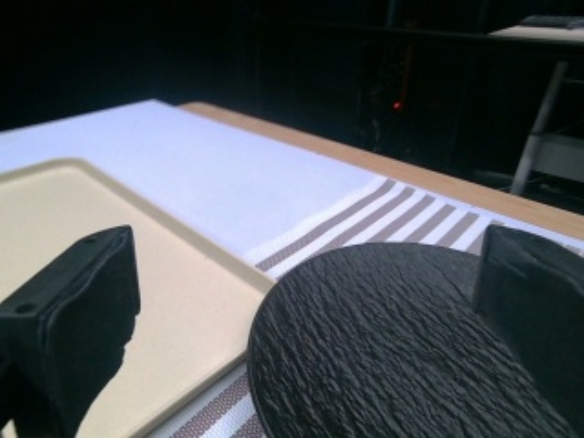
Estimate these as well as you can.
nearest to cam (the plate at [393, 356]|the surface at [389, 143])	the plate at [393, 356]
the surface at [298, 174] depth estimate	18.6 inches
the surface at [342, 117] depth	72.6 inches
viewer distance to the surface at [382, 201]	16.5 inches
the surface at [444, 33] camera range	42.3 inches
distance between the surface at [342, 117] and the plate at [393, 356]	67.3 inches
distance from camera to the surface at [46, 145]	20.9 inches
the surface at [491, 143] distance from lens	66.7 inches
